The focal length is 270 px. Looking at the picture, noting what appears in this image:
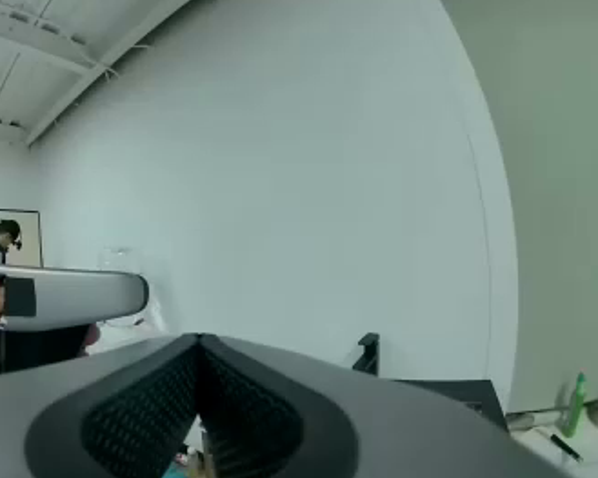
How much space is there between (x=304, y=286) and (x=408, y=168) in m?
0.585

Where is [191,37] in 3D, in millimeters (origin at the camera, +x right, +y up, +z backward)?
(-584, 1235, -1312)

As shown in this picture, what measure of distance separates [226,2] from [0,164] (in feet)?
10.792

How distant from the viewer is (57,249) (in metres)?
2.042

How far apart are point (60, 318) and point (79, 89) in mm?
2659

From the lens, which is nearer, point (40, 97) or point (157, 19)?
point (157, 19)

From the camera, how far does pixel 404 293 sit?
99.6 centimetres

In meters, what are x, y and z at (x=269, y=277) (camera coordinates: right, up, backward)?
(-0.120, -0.165, -1.185)

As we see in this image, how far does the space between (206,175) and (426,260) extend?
103.2 cm

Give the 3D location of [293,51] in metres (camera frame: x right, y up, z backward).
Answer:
(0.019, 0.835, -1.093)

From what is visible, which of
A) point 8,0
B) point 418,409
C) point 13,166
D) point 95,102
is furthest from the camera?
point 13,166

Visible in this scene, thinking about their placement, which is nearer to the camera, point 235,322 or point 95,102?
point 235,322

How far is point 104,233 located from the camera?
5.471 feet

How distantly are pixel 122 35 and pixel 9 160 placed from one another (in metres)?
2.462

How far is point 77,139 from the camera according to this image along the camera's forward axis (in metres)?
1.866

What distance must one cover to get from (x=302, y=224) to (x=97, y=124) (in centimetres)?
195.7

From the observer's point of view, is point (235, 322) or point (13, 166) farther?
point (13, 166)

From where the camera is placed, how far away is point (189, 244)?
1.351m

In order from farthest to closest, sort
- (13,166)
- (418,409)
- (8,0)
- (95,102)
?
(13,166) → (95,102) → (8,0) → (418,409)

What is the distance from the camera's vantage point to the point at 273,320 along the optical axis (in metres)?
1.186

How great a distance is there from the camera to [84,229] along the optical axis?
5.899 ft

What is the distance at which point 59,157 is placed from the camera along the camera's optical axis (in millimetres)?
2031

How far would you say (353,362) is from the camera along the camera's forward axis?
1.063 metres
